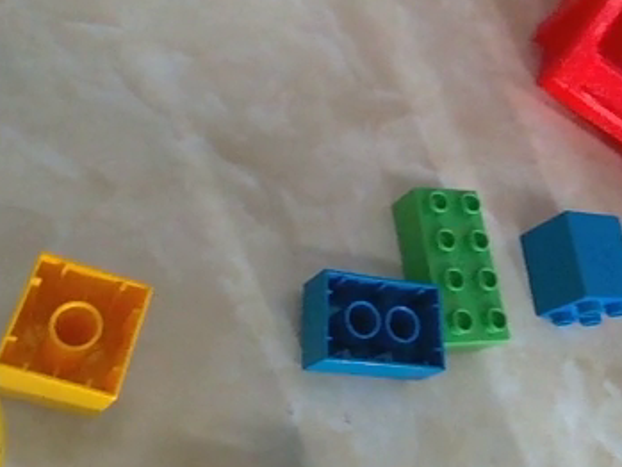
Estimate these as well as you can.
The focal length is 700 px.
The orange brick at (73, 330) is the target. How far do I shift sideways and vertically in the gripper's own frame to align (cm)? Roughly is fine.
left: 8 centimeters; down: 5 centimeters

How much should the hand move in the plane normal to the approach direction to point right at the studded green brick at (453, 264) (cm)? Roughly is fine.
right: 4 centimeters; down: 9 centimeters

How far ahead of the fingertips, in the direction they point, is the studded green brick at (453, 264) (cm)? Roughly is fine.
16 centimeters

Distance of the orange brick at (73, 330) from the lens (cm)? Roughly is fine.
19 centimeters

